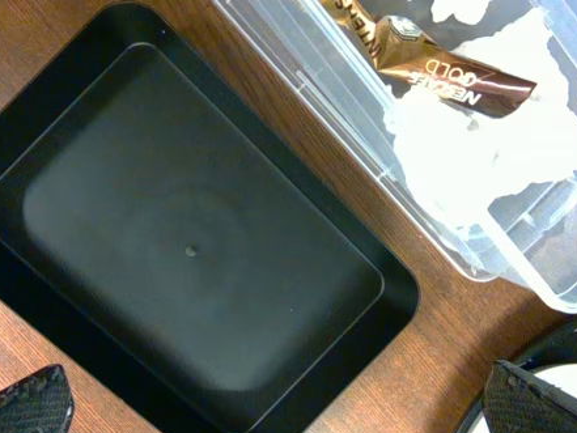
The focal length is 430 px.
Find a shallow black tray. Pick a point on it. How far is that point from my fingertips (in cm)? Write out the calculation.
Where the fingertips would meet: pixel (276, 387), depth ≈ 9.5 cm
Shallow black tray: pixel (127, 207), depth ≈ 29.1 cm
Forward = object depth − fingertip depth = 29.1 − 9.5 = 19.6 cm
Right of the fingertips ≈ -10.5 cm
Down from the fingertips ≈ -5.4 cm
Distance = √(forward² + right² + down²) = √(19.6² + (-10.5)² + (-5.4)²) = 22.9 cm
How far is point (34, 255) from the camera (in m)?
0.287
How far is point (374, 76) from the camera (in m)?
0.204
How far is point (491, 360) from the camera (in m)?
0.341
